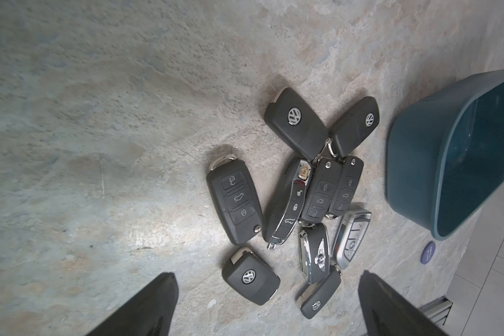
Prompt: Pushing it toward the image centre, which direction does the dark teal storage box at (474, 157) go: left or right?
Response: left

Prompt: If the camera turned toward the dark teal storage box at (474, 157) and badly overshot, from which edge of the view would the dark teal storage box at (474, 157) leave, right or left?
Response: left

